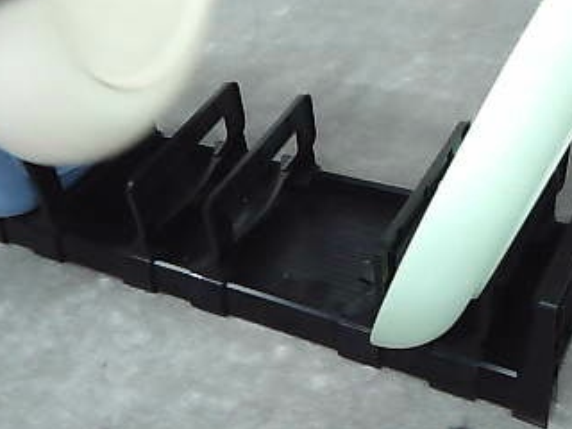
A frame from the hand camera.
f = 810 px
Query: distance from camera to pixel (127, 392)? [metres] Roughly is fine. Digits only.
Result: 0.41
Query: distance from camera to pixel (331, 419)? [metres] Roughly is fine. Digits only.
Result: 0.38
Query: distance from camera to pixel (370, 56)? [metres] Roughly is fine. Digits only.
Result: 0.62
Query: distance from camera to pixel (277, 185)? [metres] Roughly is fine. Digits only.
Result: 0.48
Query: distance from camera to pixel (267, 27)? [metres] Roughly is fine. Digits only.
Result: 0.68
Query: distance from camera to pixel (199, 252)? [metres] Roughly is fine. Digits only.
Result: 0.46
